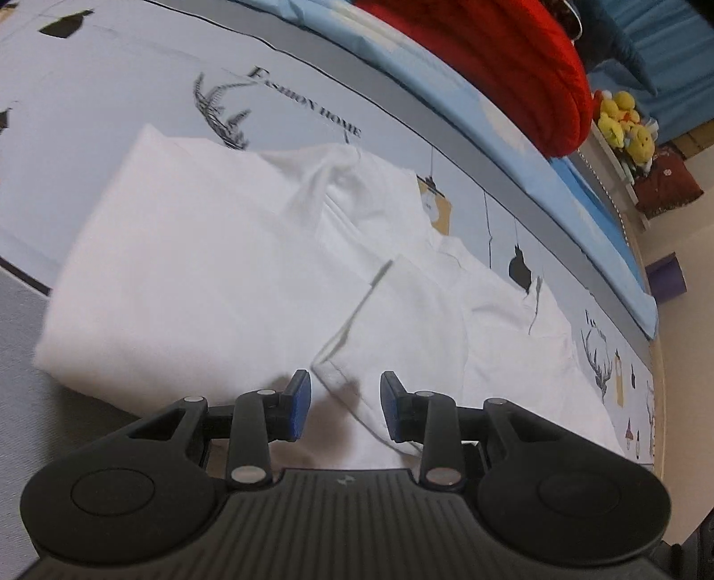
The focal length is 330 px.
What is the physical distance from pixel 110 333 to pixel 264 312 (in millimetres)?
91

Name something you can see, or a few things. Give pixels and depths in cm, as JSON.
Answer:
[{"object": "white garment", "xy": [201, 277], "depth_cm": 17.9}, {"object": "printed bed cover", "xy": [112, 89], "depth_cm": 17.6}]

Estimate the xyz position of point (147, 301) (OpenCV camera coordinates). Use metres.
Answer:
(-0.111, 0.002, 0.162)

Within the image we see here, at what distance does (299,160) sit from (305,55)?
19.6 cm

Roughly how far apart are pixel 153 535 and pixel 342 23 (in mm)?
515

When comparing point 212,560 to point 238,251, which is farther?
point 238,251

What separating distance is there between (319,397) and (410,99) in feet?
1.299

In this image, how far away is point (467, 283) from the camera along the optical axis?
31.2 cm

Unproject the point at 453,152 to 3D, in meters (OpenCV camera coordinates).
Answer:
(0.139, -0.191, 0.395)

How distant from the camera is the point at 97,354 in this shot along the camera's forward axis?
0.452ft

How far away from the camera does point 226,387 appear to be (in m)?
0.167

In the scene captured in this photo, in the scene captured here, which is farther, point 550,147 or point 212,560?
point 550,147

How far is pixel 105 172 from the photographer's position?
0.164 m

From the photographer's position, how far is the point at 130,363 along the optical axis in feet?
0.481

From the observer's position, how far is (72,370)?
127 mm

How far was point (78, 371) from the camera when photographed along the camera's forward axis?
12.9 centimetres

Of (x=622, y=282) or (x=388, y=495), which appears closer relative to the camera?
(x=388, y=495)

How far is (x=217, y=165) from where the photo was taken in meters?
0.206
